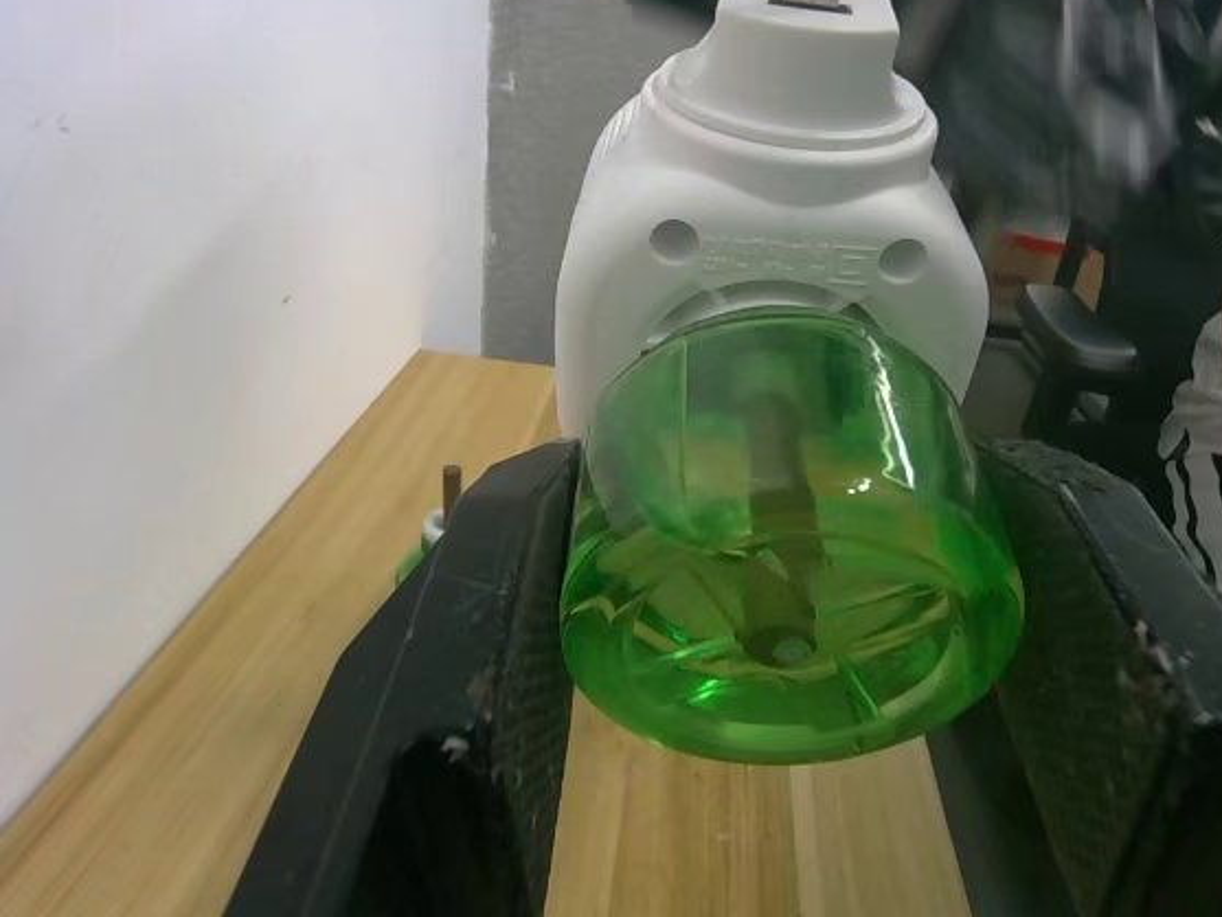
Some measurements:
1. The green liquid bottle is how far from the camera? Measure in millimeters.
73 millimeters
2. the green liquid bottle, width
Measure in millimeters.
38 millimeters
